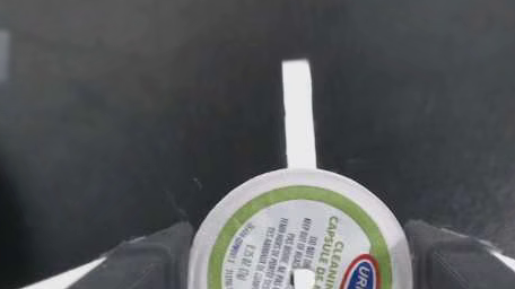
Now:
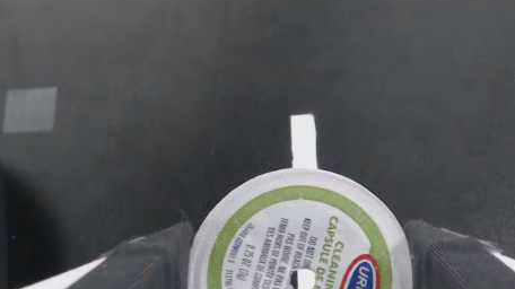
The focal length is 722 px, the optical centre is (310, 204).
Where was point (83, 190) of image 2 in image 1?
[43, 153]
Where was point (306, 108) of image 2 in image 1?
[300, 53]
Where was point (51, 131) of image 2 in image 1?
[4, 84]
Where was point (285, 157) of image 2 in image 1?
[276, 113]
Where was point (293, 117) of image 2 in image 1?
[284, 64]
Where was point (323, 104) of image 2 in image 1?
[321, 48]
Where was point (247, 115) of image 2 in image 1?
[232, 63]
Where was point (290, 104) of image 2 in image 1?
[282, 47]
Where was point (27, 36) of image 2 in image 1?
out of view
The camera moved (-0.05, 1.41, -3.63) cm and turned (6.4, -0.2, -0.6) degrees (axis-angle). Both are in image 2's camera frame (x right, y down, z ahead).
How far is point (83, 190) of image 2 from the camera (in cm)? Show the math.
In image 1: (43, 153)
Lens distortion: small
Corrected for the turn = (43, 153) rotated by (-6.4, 0.2, 0.6) degrees = (46, 231)
Shift in y = 231 - 190 = 41 px
Pixels from centre = 231 - 204 = 27 px
Depth = (focal length · move down - pixels from centre · move ahead) / shift = (722 · 1.41 - 27 · (-3.63)) / 41 = (1018.02 - (-98.01)) / 41 = 1116.03 / 41 = 27.2 cm
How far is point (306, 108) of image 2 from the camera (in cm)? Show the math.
In image 1: (300, 53)
Lens distortion: small
Corrected for the turn = (300, 53) rotated by (-6.4, 0.2, 0.6) degrees = (304, 136)
Shift in y = 136 - 108 = 28 px
Pixels from centre = 136 - 204 = -68 px
Depth = (focal length · move down - pixels from centre · move ahead) / shift = (722 · 1.41 - (-68) · (-3.63)) / 28 = (1018.02 - 246.84) / 28 = 771.18 / 28 = 27.5 cm
